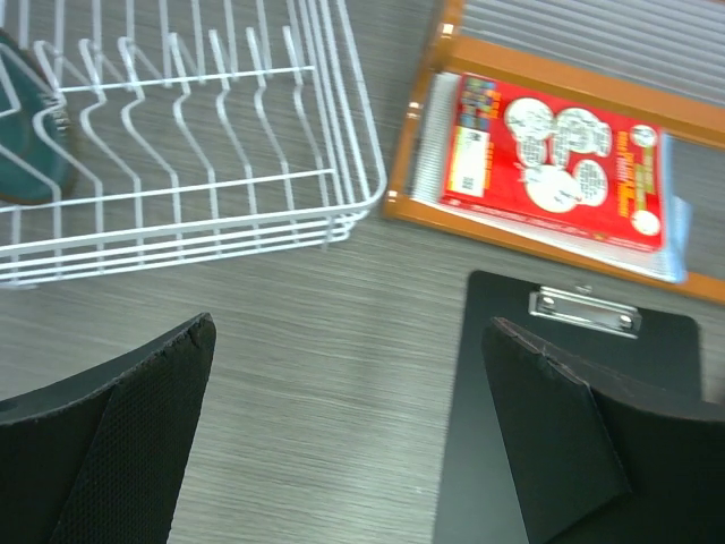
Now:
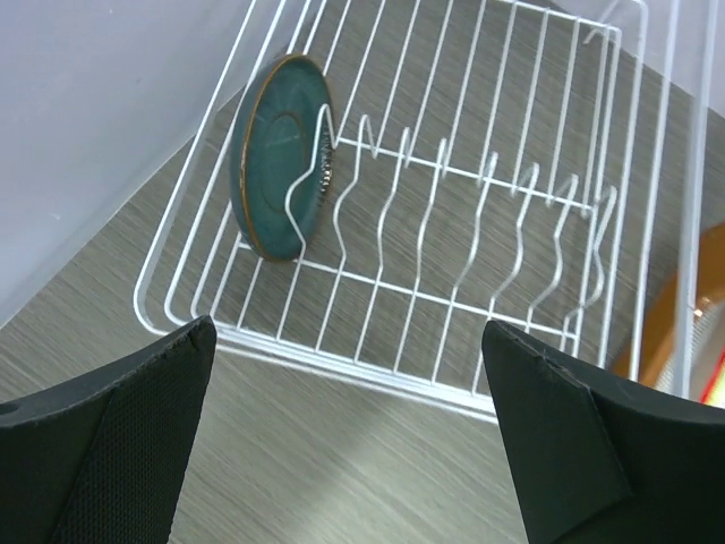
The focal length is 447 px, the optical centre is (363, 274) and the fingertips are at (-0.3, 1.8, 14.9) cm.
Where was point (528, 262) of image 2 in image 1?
[281, 134]
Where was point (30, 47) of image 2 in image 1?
out of view
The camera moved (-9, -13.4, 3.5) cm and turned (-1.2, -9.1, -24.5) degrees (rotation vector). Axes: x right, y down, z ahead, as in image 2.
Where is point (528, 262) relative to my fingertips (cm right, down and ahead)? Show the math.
Match in image 1: (281, 134)
Lens distortion: small
With the camera's turn undone = (281, 134) rotated by (1.2, 9.1, 24.5) degrees = (418, 118)
Disparity in y = 118 - 262 = -144 px
Pixels from centre = 118 - 274 = -156 px
Depth = (focal length * move down - pixels from centre * move ahead) / disparity = (447 * (-13.4) - (-156) * 3.5) / (-144) = (-5989.8 - (-546)) / (-144) = -5443.8 / (-144) = 37.8 cm
Right of the camera = (x - centre x) * depth / focal length = (528 - 363) * 37.8 / 447 = 14.0 cm
Down from the camera = (y - centre y) * depth / focal length = (262 - 274) * 37.8 / 447 = -1.0 cm
Offset = (right, down, depth) - fingertips = (14.0, -1.0, 37.8) - (-0.3, 1.8, 14.9) = (14.3, -2.8, 22.9) cm
Would the fingertips close on that exact spot? no
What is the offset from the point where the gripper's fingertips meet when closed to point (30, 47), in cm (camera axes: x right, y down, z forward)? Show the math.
Match in image 1: out of view, so can't triangulate
Estimated depth ≈ 24.5 cm
Right of the camera ≈ -18.6 cm
Down from the camera ≈ -12.6 cm
Offset = (right, down, depth) - fingertips = (-18.6, -12.6, 24.5) - (-0.3, 1.8, 14.9) = (-18.3, -14.4, 9.6) cm
Would the fingertips close on that exact spot? no
